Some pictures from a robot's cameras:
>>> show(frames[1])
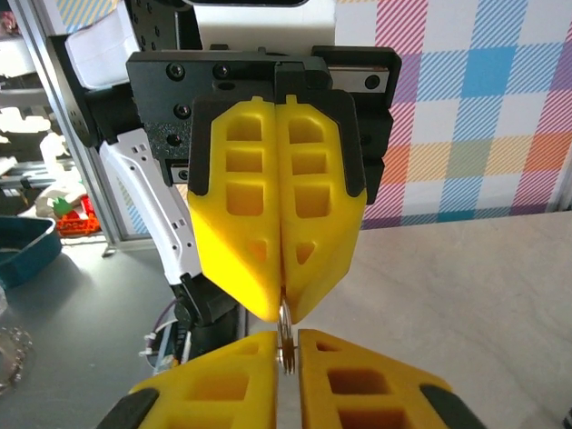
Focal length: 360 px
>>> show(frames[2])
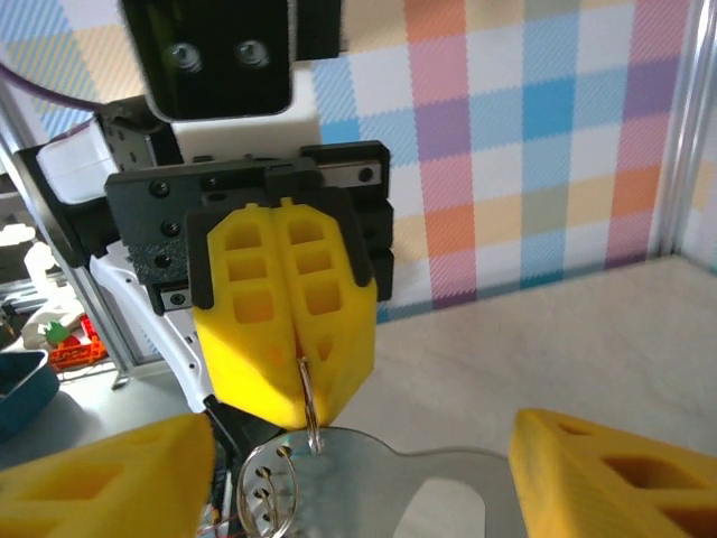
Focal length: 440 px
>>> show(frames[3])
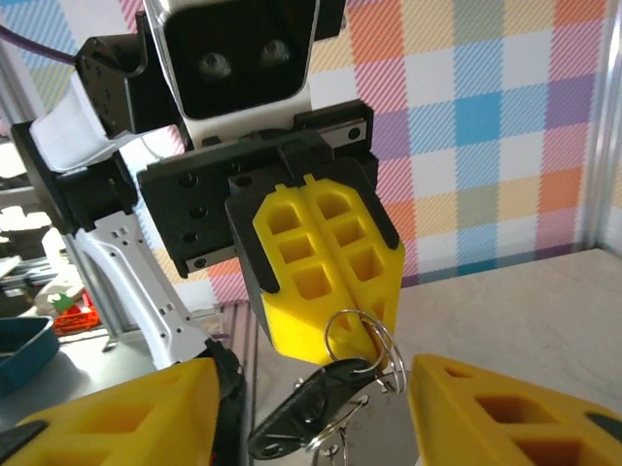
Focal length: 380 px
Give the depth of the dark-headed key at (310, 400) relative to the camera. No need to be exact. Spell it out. Ten centimetres
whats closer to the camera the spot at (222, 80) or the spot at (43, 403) The spot at (222, 80)
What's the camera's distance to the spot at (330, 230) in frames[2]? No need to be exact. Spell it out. Thirteen centimetres
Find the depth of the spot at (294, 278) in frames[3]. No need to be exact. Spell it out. Twelve centimetres
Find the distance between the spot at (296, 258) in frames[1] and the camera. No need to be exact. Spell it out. Nine centimetres
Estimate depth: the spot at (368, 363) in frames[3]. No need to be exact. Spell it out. Eleven centimetres
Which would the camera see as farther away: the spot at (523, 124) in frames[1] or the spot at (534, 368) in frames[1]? The spot at (523, 124) in frames[1]
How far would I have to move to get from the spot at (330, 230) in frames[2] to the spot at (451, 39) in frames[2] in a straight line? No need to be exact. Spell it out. Sixty-one centimetres
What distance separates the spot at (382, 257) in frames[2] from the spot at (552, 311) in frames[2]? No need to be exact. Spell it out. Sixty-two centimetres
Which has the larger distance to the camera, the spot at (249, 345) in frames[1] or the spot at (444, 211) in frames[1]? The spot at (444, 211) in frames[1]
